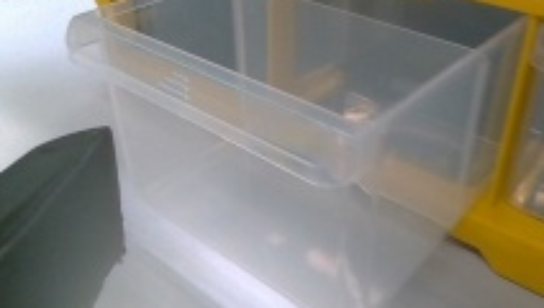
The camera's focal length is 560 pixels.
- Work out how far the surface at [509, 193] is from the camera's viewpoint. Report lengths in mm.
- 220 millimeters
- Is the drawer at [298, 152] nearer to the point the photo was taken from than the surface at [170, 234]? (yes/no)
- yes
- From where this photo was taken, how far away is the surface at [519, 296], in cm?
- 22 centimeters
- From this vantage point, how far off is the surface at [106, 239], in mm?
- 91 millimeters
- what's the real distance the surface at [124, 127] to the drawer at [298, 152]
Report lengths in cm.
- 10 centimeters
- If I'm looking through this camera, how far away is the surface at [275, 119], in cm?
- 14 centimeters
